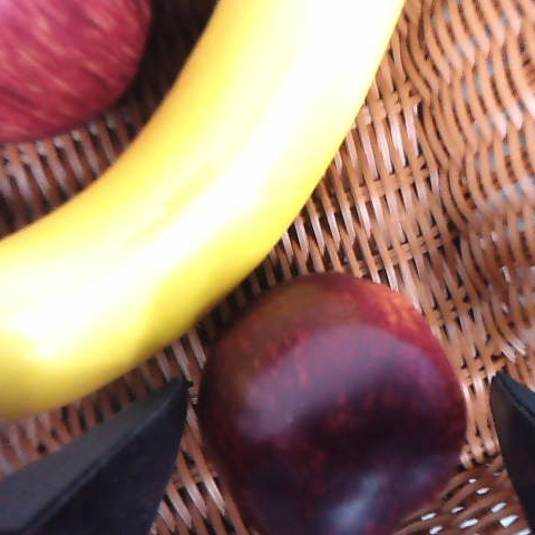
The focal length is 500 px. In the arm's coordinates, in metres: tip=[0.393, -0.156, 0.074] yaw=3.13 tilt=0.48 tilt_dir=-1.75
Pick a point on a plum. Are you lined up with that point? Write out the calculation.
Plum: pixel (332, 402)
Where the gripper would land: (344, 389)
Offset right in the picture ≈ -0.004 m
Offset up in the picture ≈ 0.001 m
Picture right, in the arm's axes = (cos(yaw), sin(yaw)) = (cos(3.13), sin(3.13)) = (-1.000, 0.012)
Picture up, in the arm's axes = (-sin(yaw), cos(yaw)) = (-0.012, -1.000)
Move = offset right * picture right + offset up * picture up = -0.004 * (-1.000, 0.012) + 0.001 * (-0.012, -1.000) = (0.004, -0.001) m
New position = tip + move = (0.393, -0.156) + (0.004, -0.001) = (0.397, -0.157) m
Distance to move = sqrt(0.004^2 + (-0.001)^2) = 0.004 m
Lined up (within 0.02 m)? 0.004 < 0.02, so yes
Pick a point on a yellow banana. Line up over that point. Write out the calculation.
Yellow banana: pixel (200, 201)
Where the gripper would land: (344, 389)
Offset right in the picture ≈ -0.033 m
Offset up in the picture ≈ 0.044 m
Picture right, in the arm's axes = (cos(yaw), sin(yaw)) = (cos(3.13), sin(3.13)) = (-1.000, 0.012)
Picture up, in the arm's axes = (-sin(yaw), cos(yaw)) = (-0.012, -1.000)
Move = offset right * picture right + offset up * picture up = -0.033 * (-1.000, 0.012) + 0.044 * (-0.012, -1.000) = (0.032, -0.044) m
New position = tip + move = (0.393, -0.156) + (0.032, -0.044) = (0.425, -0.200) m
Distance to move = sqrt(0.032^2 + (-0.044)^2) = 0.054 m
Lined up before the move (within 0.02 m)? 0.054 >= 0.02, so no
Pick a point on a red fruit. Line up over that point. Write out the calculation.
Red fruit: pixel (54, 57)
Where the gripper would land: (344, 389)
Offset right in the picture ≈ -0.061 m
Offset up in the picture ≈ 0.071 m
Picture right, in the arm's axes = (cos(yaw), sin(yaw)) = (cos(3.13), sin(3.13)) = (-1.000, 0.012)
Picture up, in the arm's axes = (-sin(yaw), cos(yaw)) = (-0.012, -1.000)
Move = offset right * picture right + offset up * picture up = -0.061 * (-1.000, 0.012) + 0.071 * (-0.012, -1.000) = (0.060, -0.072) m
New position = tip + move = (0.393, -0.156) + (0.060, -0.072) = (0.453, -0.228) m
Distance to move = sqrt(0.060^2 + (-0.072)^2) = 0.094 m
Lined up before the move (within 0.02 m)? 0.094 >= 0.02, so no
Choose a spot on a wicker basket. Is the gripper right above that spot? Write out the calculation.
Wicker basket: pixel (511, 223)
Where the gripper would land: (344, 389)
Offset right in the picture ≈ 0.049 m
Offset up in the picture ≈ 0.044 m
Picture right, in the arm's axes = (cos(yaw), sin(yaw)) = (cos(3.13), sin(3.13)) = (-1.000, 0.012)
Picture up, in the arm's axes = (-sin(yaw), cos(yaw)) = (-0.012, -1.000)
Move = offset right * picture right + offset up * picture up = 0.049 * (-1.000, 0.012) + 0.044 * (-0.012, -1.000) = (-0.050, -0.043) m
New position = tip + move = (0.393, -0.156) + (-0.050, -0.043) = (0.343, -0.199) m
Distance to move = sqrt((-0.050)^2 + (-0.043)^2) = 0.066 m
Lined up (within 0.02 m)? 0.066 >= 0.02, so no
